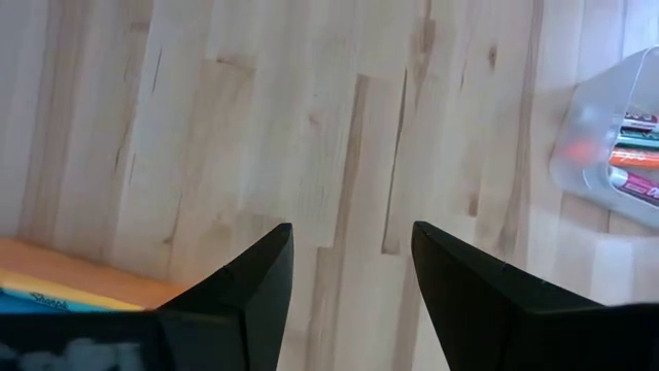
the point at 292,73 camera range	29.0 cm
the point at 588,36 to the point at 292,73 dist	30.0 cm
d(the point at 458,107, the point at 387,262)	15.8 cm
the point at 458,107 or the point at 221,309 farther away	the point at 458,107
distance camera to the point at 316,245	29.1 cm
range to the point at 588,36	33.4 cm
